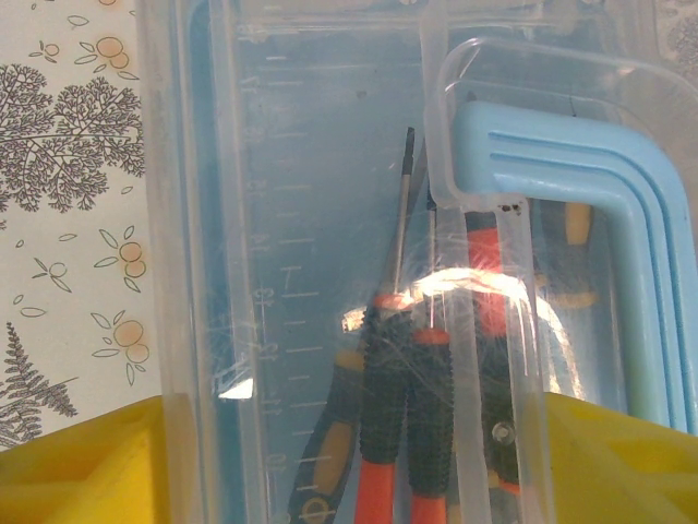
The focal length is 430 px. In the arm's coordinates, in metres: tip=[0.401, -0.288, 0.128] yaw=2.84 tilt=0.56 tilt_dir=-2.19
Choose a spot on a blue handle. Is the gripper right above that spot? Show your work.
Blue handle: at (567, 186)
Where the gripper would land: (317, 356)
Gap right in the picture ≈ 0.048 m
Gap up in the picture ≈ 0.052 m
Picture right, in the arm's axes = (cos(yaw), sin(yaw)) = (cos(2.84), sin(2.84)) = (-0.955, 0.297)
Picture up, in the arm's axes = (-sin(yaw), cos(yaw)) = (-0.297, -0.955)
Move = gap right × picture right + gap up × picture up = 0.048 × (-0.955, 0.297) + 0.052 × (-0.297, -0.955) = (-0.061, -0.035) m
New position = tip + move = (0.401, -0.288) + (-0.061, -0.035) = (0.340, -0.323) m
Distance to move = √((-0.061)² + (-0.035)²) = 0.070 m
Lined up (within 0.02 m)? 0.070 ≥ 0.02, so no
